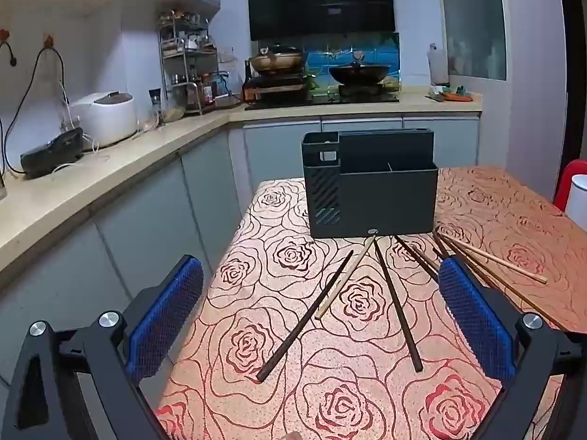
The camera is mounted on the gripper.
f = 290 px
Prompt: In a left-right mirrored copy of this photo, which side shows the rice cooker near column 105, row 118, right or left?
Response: Right

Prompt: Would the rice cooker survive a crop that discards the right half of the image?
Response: Yes

